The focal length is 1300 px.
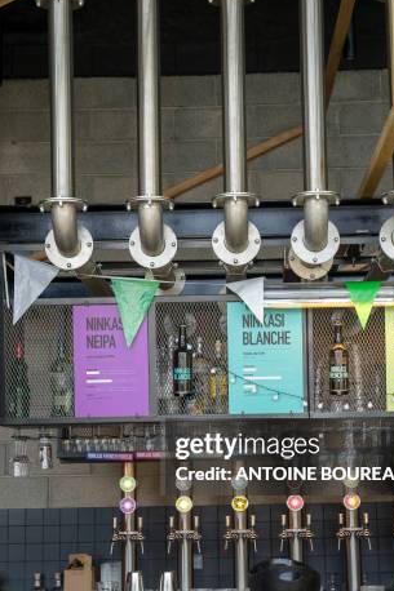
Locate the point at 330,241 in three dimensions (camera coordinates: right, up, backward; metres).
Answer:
(0.52, 0.21, -5.04)

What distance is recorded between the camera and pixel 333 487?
19.9 ft

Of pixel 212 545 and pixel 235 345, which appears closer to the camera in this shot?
pixel 235 345

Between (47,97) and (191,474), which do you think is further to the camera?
(47,97)

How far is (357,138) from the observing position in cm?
759

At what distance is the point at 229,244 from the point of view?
16.5 feet

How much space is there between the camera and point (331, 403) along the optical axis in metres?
5.67

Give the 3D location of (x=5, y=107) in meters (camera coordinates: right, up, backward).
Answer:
(-1.12, 1.10, -7.68)

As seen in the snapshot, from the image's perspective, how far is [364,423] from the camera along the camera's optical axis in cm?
572

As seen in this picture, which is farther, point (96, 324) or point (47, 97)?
point (47, 97)

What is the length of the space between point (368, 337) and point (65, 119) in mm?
1639

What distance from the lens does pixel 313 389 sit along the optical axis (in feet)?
18.5

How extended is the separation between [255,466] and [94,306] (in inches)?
40.6

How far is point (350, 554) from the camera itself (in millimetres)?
7022

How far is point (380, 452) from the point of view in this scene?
19.3 feet

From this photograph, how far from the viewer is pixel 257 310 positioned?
5547mm

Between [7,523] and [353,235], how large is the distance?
10.4ft

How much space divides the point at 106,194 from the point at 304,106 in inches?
106

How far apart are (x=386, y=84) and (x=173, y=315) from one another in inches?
105

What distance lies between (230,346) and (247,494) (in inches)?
52.1

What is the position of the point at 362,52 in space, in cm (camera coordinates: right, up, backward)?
(96, 142, -757)
